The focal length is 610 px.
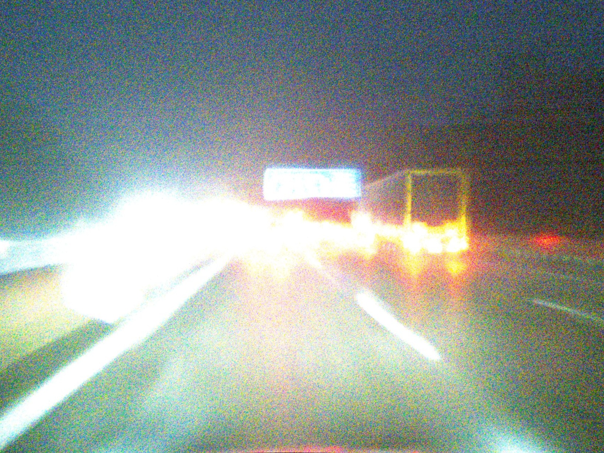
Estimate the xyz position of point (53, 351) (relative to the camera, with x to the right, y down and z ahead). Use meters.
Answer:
(-3.05, 1.46, 7.42)

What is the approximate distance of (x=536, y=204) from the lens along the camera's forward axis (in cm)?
5235

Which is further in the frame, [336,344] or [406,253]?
[406,253]

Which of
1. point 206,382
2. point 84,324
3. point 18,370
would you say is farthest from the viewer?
point 84,324

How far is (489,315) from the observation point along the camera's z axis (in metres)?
10.5

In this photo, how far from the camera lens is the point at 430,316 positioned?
10272mm

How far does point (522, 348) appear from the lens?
7.67 meters

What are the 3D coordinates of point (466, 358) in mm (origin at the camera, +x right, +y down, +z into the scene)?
(1898, 1447, 7073)

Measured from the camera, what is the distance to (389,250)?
26263mm

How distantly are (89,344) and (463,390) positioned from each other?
4570 mm

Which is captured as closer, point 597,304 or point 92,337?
point 92,337

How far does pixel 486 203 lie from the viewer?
85.8ft

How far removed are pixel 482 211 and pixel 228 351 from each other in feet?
68.3

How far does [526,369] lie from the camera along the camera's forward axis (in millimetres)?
6657

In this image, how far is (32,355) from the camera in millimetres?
7006

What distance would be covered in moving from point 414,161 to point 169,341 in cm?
1975

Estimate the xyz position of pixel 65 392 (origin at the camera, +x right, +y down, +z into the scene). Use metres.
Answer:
(-2.16, 1.44, 5.51)

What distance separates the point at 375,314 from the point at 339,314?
70 cm

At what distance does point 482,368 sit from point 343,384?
1.77 m

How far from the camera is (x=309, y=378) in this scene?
6196 mm

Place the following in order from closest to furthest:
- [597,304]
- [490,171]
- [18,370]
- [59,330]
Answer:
[18,370], [59,330], [597,304], [490,171]

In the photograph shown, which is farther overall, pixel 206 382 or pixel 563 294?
pixel 563 294

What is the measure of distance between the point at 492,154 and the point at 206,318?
19.4m
